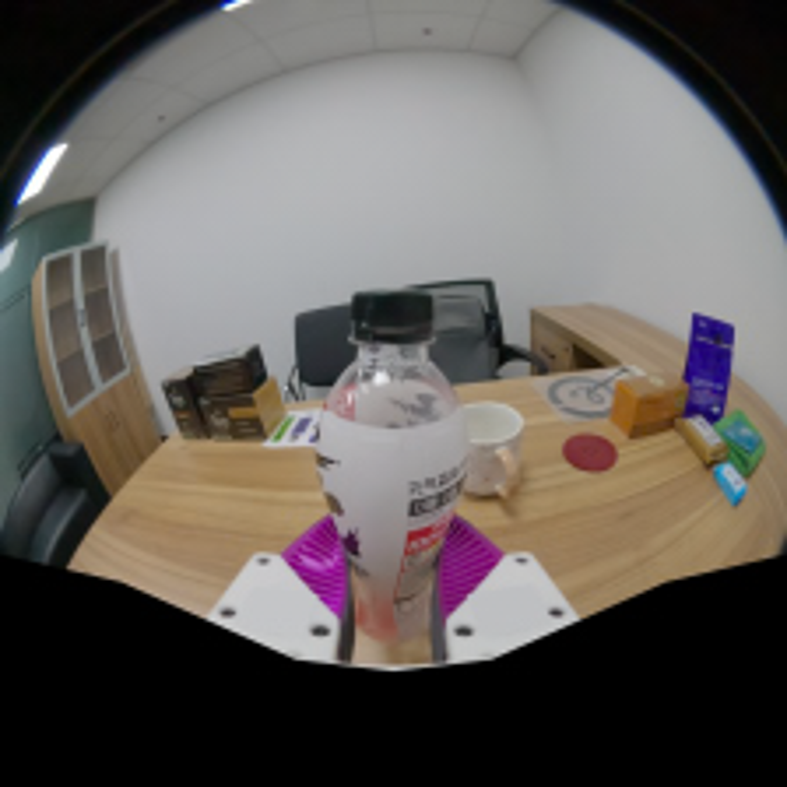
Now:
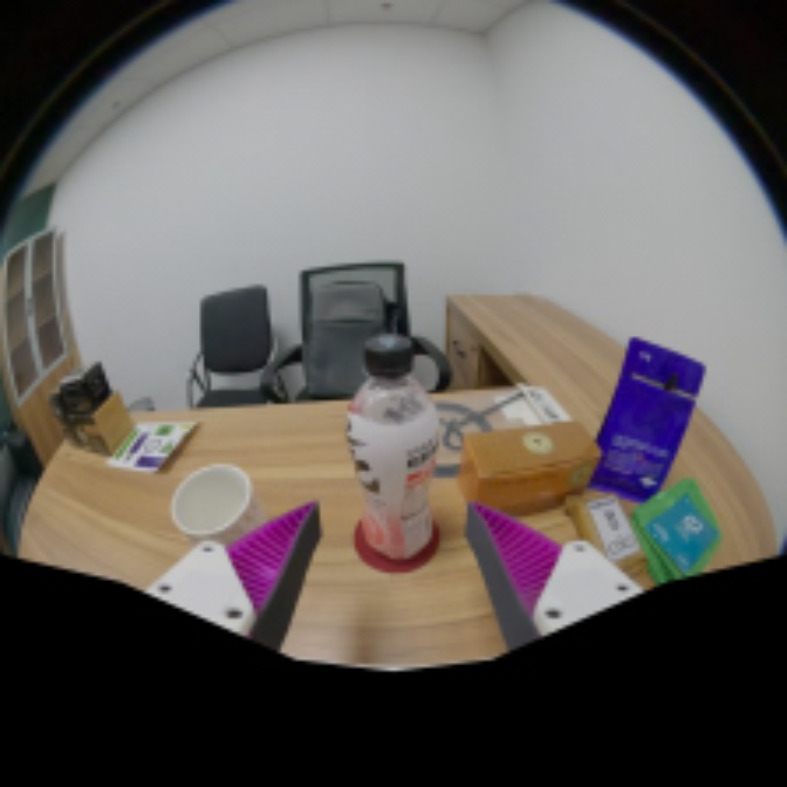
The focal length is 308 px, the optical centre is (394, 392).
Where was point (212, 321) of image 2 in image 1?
[306, 336]
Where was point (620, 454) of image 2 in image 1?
[697, 391]
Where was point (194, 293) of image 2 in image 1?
[281, 312]
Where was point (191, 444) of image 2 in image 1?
hidden
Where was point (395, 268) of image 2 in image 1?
[484, 285]
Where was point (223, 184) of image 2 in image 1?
[304, 207]
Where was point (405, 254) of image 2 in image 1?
[484, 273]
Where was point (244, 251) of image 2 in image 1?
[332, 271]
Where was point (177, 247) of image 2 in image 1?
[260, 267]
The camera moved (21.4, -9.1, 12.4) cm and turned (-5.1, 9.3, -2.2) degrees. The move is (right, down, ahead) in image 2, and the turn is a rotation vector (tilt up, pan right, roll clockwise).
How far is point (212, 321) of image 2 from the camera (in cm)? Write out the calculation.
Same point in image 1: (306, 336)
Lens distortion: too large to triangulate
Depth by eye ≈ 123.1 cm
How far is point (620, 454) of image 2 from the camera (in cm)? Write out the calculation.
Same point in image 1: (697, 391)
Lens distortion: too large to triangulate
Depth by eye ≈ 29.6 cm
